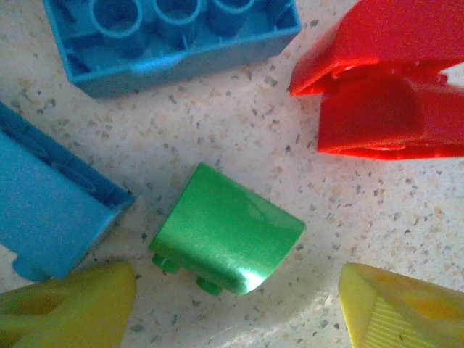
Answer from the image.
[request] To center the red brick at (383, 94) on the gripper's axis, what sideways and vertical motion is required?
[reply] Right by 38 mm; up by 58 mm
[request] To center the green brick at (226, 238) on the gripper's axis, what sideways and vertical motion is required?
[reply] Left by 2 mm; up by 26 mm
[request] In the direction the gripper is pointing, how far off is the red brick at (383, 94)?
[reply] 8 mm
